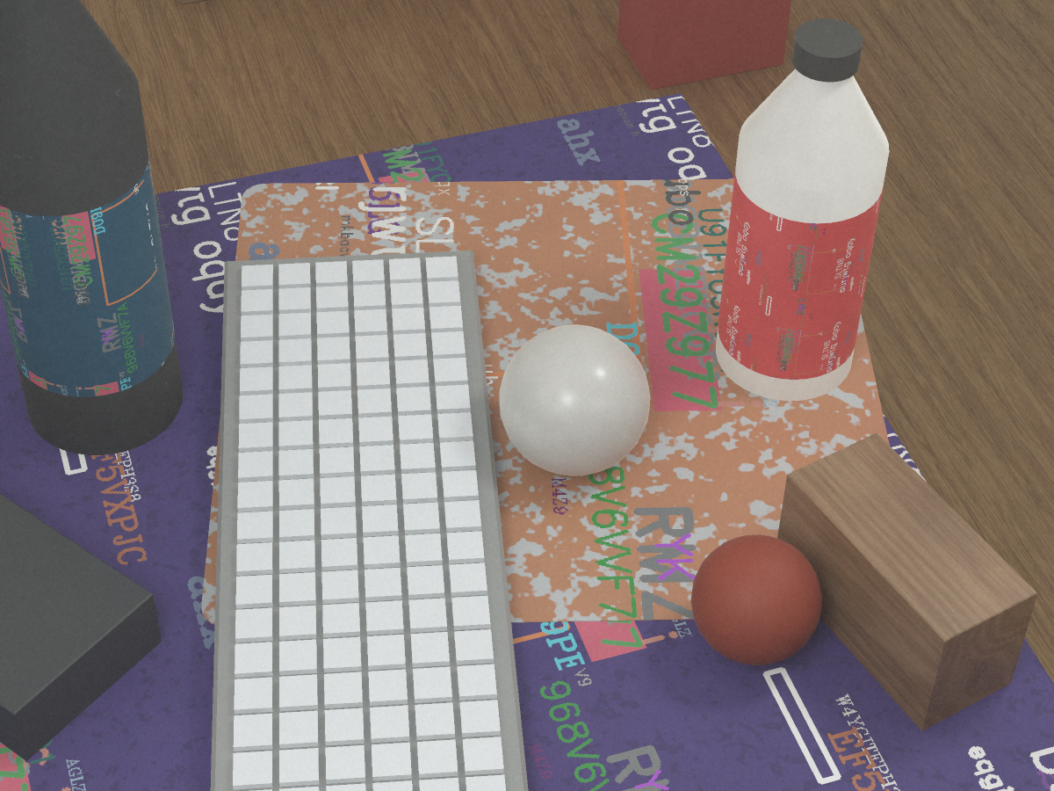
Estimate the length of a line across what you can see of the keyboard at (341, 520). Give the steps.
True span ≈ 12.9 cm
Edges: (218, 520), (500, 520)
Span in the image = 500 - 218 = 282 px
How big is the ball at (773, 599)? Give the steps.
True span ≈ 5.6 cm
Edges: (691, 599), (821, 599)
Span in the image = 821 - 691 = 130 px
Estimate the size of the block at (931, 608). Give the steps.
True span ≈ 12.8 cm
Edges: (804, 467), (1002, 687)
Span in the image = sqrt((1002 - 804)^2 + (687 - 467)^2) = 296 px
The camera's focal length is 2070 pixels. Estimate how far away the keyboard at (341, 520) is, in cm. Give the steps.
Distance = focal length * true span / span in the image = 2070 * 12.9 / 282 = 94.7 cm
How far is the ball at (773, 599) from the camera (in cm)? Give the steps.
Distance = focal length * true span / span in the image = 2070 * 5.6 / 130 = 89.2 cm
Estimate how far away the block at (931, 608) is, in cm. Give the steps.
Distance = focal length * true span / span in the image = 2070 * 12.8 / 296 = 89.5 cm
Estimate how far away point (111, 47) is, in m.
0.879
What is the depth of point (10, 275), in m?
0.925
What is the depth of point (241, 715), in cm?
86.8
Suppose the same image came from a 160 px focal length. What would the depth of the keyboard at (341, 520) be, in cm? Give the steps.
Distance = focal length * true span / span in the image = 160 * 12.9 / 282 = 7.3 cm
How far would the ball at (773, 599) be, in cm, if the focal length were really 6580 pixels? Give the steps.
Distance = focal length * true span / span in the image = 6580 * 5.6 / 130 = 283.4 cm
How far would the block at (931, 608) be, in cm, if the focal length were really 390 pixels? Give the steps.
Distance = focal length * true span / span in the image = 390 * 12.8 / 296 = 16.9 cm
